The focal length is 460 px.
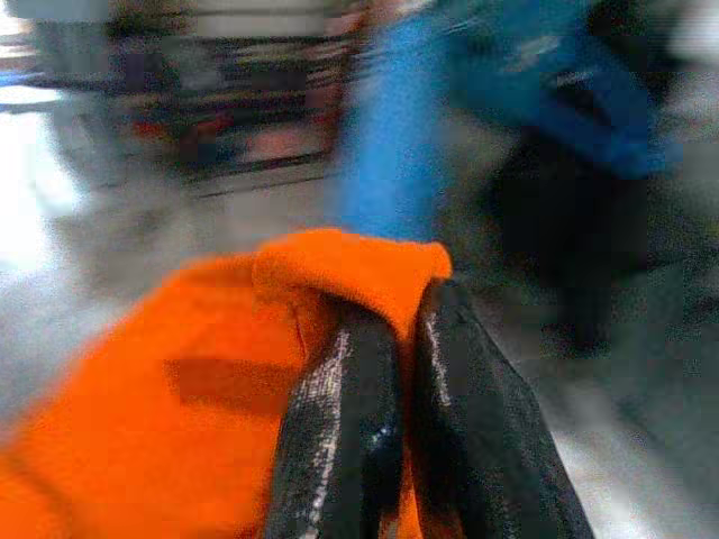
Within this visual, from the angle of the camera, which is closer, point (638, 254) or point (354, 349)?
point (354, 349)

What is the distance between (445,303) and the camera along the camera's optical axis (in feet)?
0.241

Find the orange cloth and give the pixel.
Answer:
[169,382]

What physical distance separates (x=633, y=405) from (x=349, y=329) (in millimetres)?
1032

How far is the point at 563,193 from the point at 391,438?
2.799 feet

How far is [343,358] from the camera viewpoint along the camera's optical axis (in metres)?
0.066

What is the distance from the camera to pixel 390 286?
0.075m

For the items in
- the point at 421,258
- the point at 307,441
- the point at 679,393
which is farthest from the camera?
the point at 679,393

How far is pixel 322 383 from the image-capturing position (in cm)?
6.4

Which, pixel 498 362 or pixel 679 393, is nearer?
pixel 498 362

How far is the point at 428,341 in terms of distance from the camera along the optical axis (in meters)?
0.068

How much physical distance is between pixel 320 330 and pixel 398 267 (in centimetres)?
1.8

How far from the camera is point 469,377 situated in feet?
0.210

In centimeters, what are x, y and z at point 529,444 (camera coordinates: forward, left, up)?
(5.9, -2.2, -2.3)

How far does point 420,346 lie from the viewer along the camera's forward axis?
70mm

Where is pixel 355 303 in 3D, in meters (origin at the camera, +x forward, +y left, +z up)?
(0.074, 0.001, -0.006)

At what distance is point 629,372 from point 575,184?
396mm

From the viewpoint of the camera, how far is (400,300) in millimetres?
75
